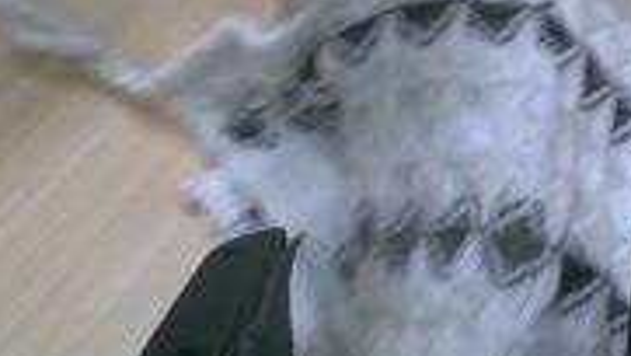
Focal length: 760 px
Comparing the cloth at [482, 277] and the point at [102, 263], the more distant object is the point at [102, 263].
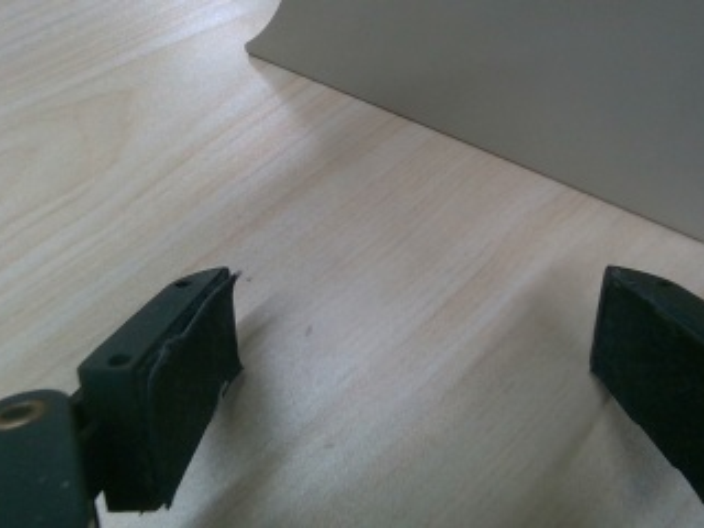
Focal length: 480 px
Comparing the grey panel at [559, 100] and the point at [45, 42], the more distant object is the point at [45, 42].
